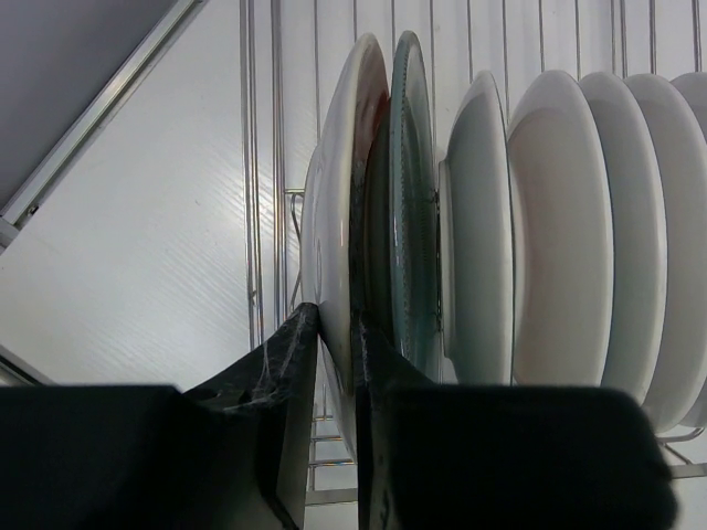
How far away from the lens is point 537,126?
0.635 feet

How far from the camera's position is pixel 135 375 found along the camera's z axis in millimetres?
335

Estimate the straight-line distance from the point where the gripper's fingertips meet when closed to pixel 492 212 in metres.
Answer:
0.069

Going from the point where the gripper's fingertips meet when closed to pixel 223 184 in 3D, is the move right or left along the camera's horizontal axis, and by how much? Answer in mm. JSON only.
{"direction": "left", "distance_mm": 97}

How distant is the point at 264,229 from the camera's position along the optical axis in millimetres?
344

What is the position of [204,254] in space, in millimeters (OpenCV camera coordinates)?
(-117, -12, 341)

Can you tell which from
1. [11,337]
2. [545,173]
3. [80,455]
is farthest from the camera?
[11,337]

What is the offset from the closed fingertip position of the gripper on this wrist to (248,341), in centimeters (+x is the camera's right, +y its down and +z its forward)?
(-7.7, 4.1, 19.3)

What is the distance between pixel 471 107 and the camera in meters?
0.196

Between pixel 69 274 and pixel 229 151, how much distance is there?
6.15 inches

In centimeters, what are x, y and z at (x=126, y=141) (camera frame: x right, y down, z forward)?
(-17.8, -10.0, 33.8)

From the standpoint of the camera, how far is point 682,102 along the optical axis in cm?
17.8

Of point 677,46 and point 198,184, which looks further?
point 677,46

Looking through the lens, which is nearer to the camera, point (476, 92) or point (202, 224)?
point (476, 92)

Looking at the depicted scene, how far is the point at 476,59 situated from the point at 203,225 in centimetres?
26.3

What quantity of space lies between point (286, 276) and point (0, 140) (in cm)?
24.2

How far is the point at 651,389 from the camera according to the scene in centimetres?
17.5

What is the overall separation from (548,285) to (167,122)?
30.7cm

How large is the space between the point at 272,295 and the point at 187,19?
0.772 feet

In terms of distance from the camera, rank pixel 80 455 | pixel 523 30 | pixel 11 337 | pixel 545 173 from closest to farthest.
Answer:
1. pixel 80 455
2. pixel 545 173
3. pixel 11 337
4. pixel 523 30

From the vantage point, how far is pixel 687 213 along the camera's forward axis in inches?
6.38

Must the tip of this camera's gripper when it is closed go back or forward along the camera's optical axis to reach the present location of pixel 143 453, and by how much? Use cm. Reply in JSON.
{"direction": "back", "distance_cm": 11.7}

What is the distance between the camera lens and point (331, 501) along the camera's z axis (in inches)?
13.63

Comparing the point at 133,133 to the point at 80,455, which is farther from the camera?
the point at 133,133

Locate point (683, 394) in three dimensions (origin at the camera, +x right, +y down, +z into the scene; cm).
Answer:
(13.2, 5.0, 17.1)

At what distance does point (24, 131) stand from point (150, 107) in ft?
0.337

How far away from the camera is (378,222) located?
0.152 m
